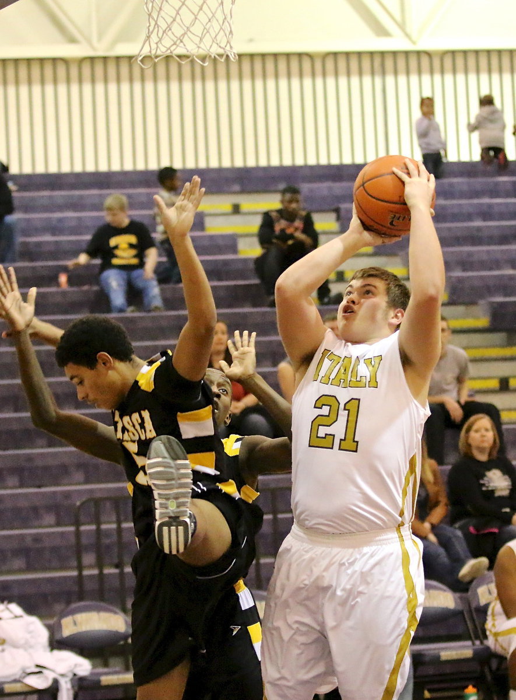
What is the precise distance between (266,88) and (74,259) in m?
8.81

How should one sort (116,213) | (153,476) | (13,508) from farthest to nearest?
(116,213) → (13,508) → (153,476)

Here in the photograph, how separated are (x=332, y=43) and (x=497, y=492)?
16208mm

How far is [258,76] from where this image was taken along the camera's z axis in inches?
1161

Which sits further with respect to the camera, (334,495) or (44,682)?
(44,682)

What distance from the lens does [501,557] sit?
11555 mm

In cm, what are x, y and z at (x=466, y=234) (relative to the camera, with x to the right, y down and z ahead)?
(252, -140, 2312)

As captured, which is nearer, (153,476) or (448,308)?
(153,476)

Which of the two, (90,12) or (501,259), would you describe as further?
(90,12)

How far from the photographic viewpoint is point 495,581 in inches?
463

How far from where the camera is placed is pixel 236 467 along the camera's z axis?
25.5ft

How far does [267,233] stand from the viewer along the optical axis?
19812mm

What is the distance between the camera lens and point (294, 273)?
7082 millimetres

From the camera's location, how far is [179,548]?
249 inches

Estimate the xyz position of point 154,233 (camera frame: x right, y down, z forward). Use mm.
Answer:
(-1237, -1401, 22922)

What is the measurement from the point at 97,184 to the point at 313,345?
61.1ft

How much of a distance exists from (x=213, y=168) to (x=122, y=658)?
14.3 meters

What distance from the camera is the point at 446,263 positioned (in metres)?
22.1

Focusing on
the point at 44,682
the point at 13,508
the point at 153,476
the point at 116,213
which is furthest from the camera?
the point at 116,213

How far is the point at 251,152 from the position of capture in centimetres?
2934

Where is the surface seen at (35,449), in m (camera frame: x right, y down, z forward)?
(-1.95, 0.87, 16.78)

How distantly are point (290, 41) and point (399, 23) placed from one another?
1791 millimetres

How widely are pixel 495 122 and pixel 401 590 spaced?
69.2 ft
